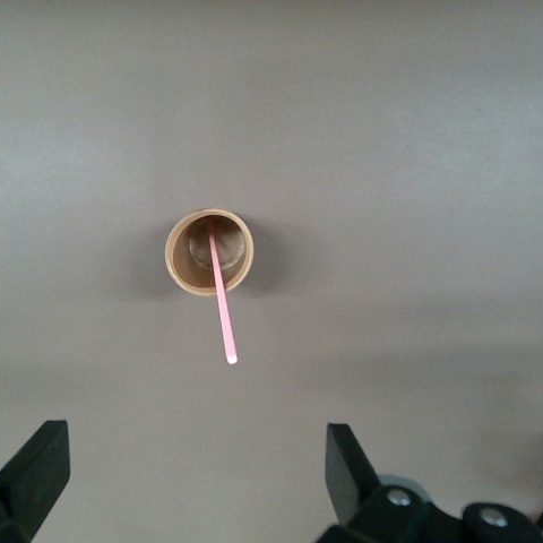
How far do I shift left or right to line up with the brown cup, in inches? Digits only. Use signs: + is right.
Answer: -1.0
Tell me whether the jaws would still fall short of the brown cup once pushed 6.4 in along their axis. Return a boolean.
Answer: True
